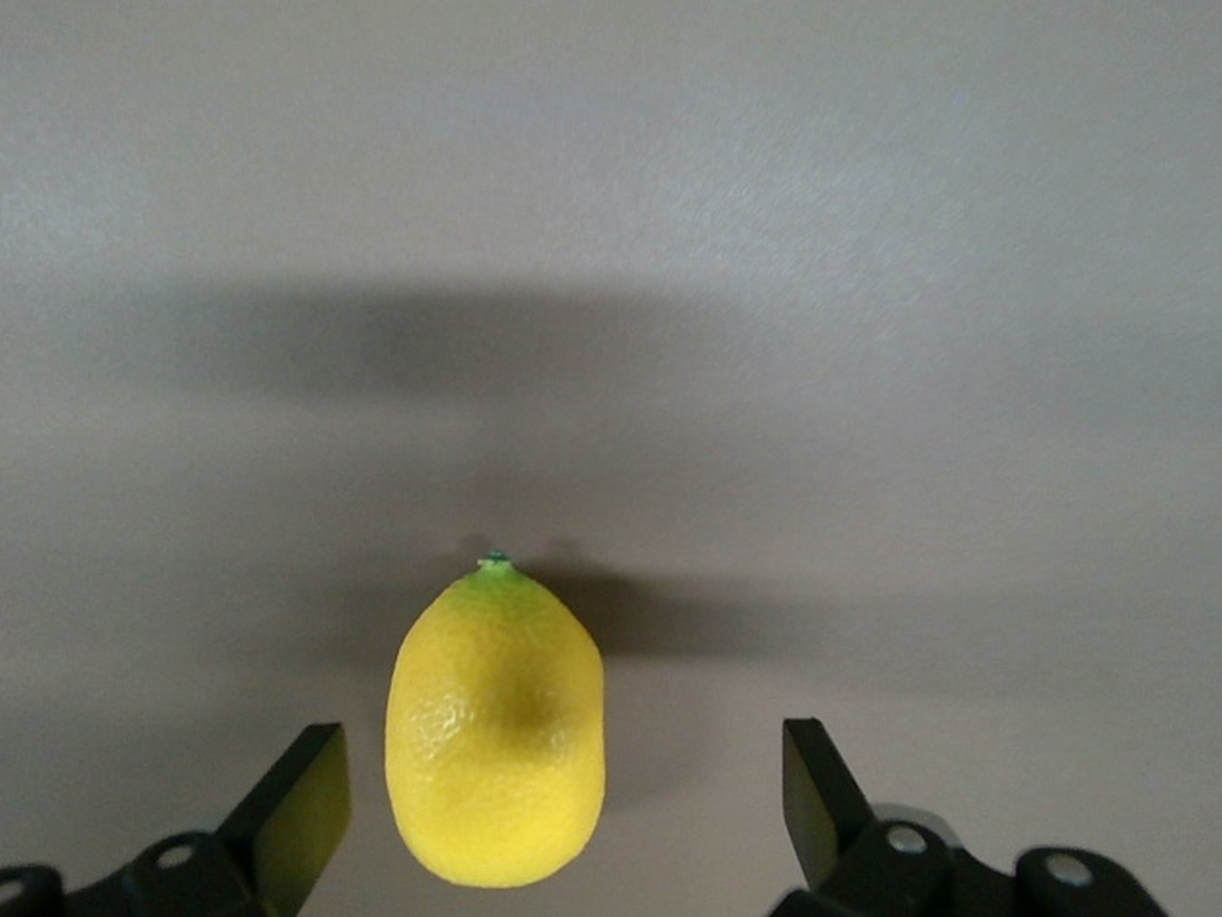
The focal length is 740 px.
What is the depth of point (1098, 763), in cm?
23.3
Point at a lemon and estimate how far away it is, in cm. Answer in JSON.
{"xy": [493, 711], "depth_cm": 17.4}
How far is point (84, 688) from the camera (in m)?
0.238
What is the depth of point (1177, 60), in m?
0.187
